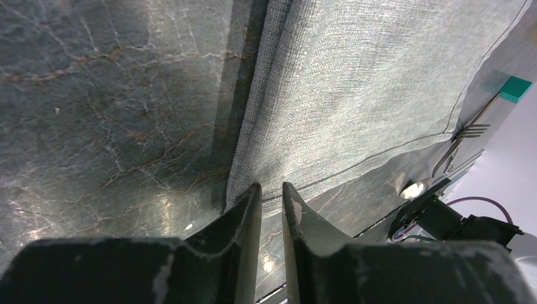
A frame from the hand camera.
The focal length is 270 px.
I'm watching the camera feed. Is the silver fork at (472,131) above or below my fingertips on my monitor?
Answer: above
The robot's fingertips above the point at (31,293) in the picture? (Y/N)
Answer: Y
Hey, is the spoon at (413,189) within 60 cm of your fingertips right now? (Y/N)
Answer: Y
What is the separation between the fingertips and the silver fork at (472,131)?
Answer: 40.3 cm
